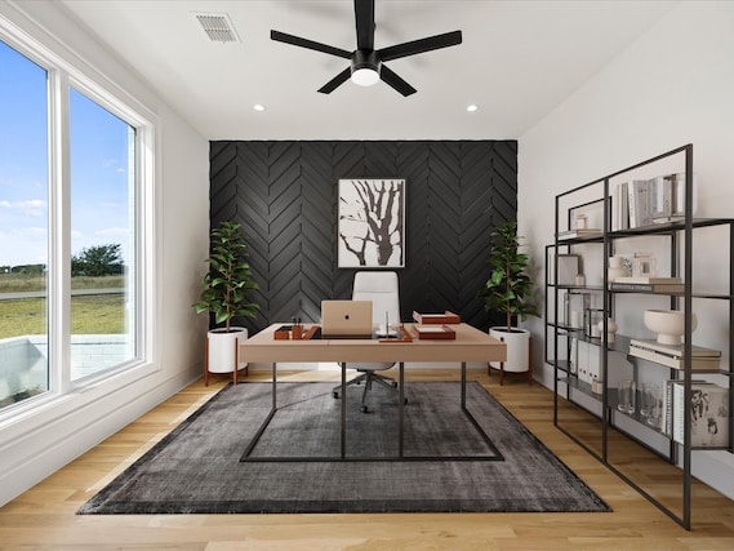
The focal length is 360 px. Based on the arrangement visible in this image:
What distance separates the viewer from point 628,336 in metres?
2.46

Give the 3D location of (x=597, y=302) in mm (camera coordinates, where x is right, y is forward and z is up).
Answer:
(1773, 2758, -209)

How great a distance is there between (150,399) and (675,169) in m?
4.11

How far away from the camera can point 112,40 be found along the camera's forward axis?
7.92 ft

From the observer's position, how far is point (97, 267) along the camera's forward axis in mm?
2622

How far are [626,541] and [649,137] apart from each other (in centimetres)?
231

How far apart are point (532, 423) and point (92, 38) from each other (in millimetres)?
4168

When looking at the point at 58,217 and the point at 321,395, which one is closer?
the point at 58,217

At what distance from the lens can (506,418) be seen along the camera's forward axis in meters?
2.83

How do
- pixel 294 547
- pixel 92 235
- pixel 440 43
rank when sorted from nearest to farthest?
pixel 294 547, pixel 440 43, pixel 92 235

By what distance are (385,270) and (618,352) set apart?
249 cm

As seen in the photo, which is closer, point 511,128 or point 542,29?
point 542,29

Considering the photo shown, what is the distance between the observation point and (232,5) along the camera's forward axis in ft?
6.85

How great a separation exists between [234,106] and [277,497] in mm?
3238

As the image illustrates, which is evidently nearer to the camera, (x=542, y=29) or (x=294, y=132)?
(x=542, y=29)

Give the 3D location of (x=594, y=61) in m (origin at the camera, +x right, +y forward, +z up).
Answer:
(1.68, 2.65, 1.58)

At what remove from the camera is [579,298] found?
2.64m

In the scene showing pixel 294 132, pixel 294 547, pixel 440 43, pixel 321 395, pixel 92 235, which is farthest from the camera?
pixel 294 132

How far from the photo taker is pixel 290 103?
330cm

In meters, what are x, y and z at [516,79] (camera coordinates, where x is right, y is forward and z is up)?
(1.21, 2.90, 1.59)

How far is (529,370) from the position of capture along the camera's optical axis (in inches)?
147

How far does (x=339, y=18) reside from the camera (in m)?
2.20

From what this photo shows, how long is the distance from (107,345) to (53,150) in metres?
1.42
